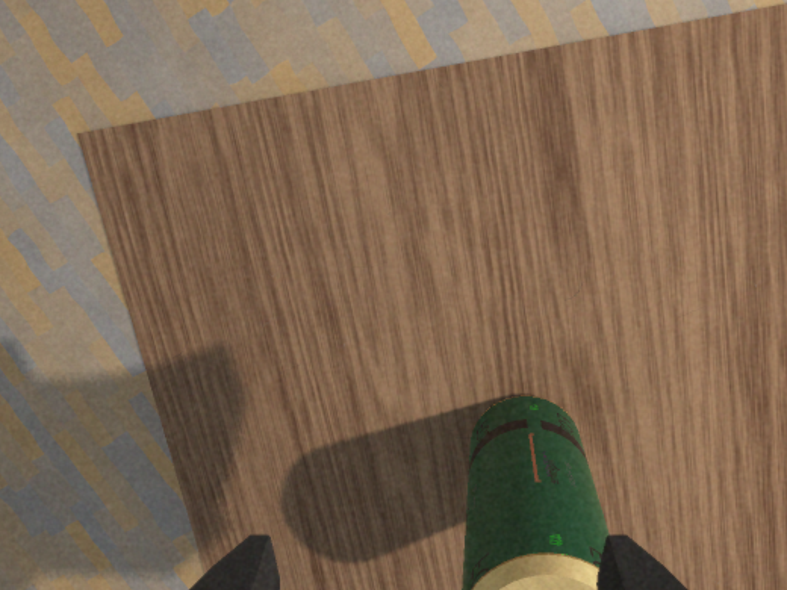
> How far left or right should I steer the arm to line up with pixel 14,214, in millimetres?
201 mm to the left
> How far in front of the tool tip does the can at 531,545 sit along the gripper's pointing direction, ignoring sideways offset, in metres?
0.047 m
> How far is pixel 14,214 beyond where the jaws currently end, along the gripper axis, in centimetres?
21.0 cm
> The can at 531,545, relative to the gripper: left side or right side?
right
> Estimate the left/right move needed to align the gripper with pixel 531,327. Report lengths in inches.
1.7 in to the right
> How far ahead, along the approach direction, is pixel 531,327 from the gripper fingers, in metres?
0.174 m
